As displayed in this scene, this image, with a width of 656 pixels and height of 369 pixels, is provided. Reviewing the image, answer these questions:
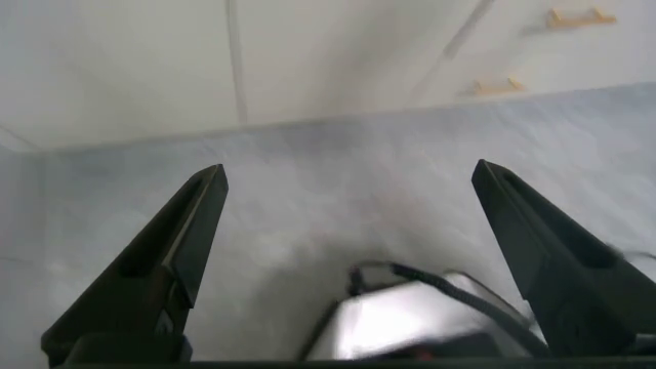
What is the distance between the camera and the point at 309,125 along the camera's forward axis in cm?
90.3

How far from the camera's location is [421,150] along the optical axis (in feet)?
3.087

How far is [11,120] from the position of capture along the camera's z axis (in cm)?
55.2

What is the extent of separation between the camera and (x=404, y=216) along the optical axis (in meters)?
0.871

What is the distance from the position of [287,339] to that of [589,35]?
93.4cm

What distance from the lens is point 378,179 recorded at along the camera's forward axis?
893mm

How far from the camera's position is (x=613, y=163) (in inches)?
40.23

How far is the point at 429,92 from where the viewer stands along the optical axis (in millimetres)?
777

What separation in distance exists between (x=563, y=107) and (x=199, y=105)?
3.708 feet

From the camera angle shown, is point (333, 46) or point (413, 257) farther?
point (413, 257)

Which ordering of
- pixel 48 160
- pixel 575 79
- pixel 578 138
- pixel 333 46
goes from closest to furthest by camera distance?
pixel 333 46 → pixel 48 160 → pixel 575 79 → pixel 578 138

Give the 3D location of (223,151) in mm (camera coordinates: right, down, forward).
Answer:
(-263, -93, 837)

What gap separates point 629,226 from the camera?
94.4 cm

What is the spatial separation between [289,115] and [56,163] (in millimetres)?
525

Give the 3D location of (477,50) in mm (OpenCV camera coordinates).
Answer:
(300, -274, 652)

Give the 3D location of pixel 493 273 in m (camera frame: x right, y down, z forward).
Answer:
(0.434, 0.224, 0.849)

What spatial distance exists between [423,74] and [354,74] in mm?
162

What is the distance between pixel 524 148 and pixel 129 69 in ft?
3.404

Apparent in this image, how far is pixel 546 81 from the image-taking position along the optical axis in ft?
2.810

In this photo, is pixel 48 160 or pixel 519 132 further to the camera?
pixel 519 132

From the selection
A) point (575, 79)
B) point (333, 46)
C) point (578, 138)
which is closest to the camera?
point (333, 46)

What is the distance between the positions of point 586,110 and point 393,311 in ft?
3.387

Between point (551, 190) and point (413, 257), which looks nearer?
point (413, 257)
